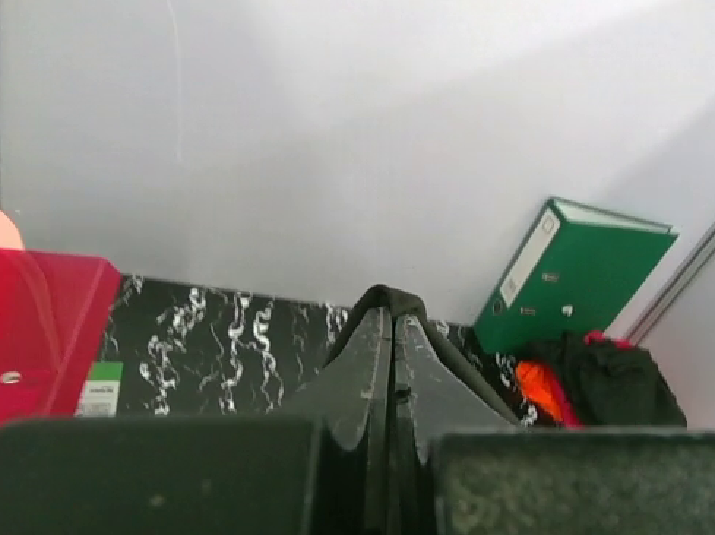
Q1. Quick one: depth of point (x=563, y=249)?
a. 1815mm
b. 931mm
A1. b.

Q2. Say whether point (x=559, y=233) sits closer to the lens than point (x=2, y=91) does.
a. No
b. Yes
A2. a.

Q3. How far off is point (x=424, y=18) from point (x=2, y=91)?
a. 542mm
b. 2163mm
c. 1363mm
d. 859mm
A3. a.

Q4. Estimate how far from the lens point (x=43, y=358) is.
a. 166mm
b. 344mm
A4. b.

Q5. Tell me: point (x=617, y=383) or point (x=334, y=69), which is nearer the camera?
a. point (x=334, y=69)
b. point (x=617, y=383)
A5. a.

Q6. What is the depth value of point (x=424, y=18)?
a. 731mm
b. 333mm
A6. a.

